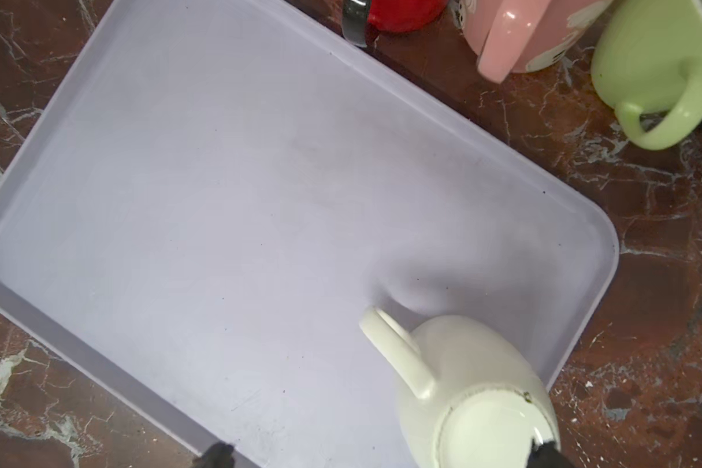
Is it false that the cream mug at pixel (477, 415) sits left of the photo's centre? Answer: Yes.
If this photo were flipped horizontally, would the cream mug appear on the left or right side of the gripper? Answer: Left.
